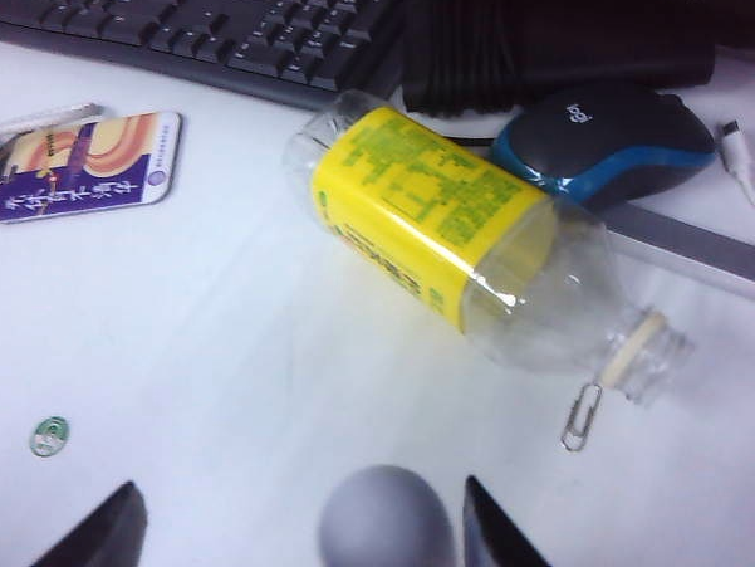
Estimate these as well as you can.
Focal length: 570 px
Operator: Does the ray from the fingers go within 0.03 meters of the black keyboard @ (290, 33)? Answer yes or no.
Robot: No.
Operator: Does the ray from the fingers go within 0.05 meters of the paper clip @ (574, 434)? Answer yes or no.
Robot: No.
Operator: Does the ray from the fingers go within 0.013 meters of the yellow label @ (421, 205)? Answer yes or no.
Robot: No.
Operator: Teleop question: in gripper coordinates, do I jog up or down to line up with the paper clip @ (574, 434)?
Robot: Down.
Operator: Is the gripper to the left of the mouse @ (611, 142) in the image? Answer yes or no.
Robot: Yes.
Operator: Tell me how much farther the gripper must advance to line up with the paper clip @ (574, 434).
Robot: 91 millimeters.
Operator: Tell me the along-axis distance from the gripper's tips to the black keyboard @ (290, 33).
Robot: 286 millimeters.
